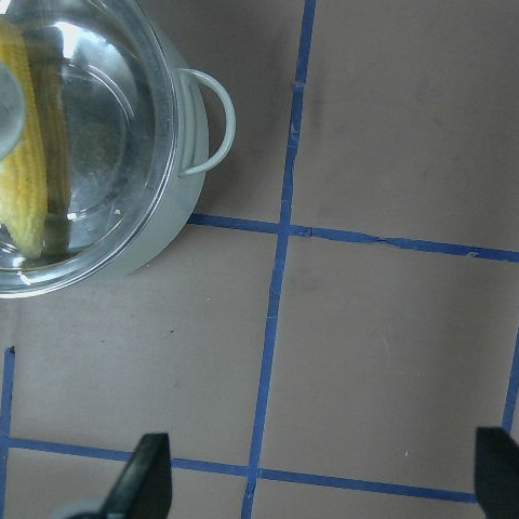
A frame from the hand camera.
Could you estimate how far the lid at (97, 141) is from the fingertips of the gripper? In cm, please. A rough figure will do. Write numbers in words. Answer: thirty-five centimetres
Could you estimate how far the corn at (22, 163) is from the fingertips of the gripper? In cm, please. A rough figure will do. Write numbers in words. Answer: thirty-three centimetres
